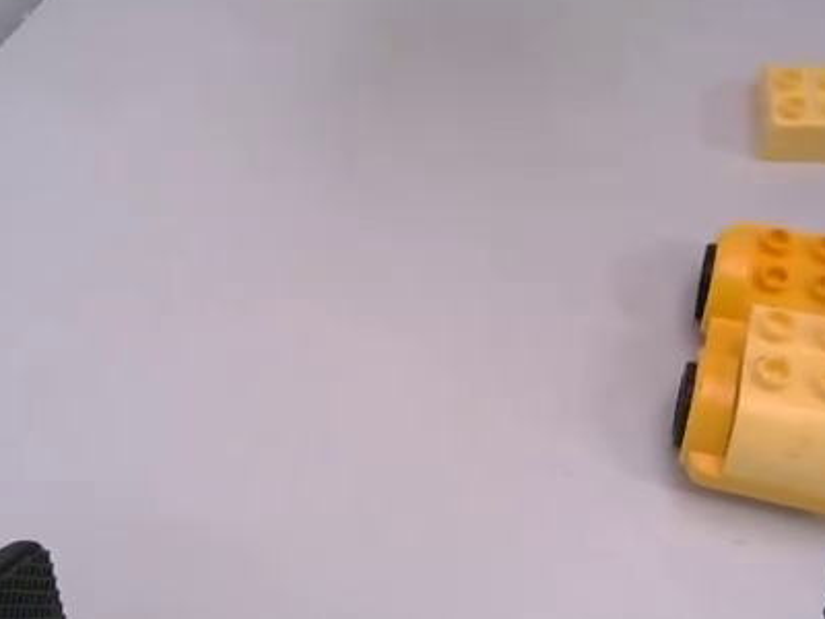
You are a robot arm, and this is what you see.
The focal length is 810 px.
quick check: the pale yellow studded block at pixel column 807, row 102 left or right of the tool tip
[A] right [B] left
A
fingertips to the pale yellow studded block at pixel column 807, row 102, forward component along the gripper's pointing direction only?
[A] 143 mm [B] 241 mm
B
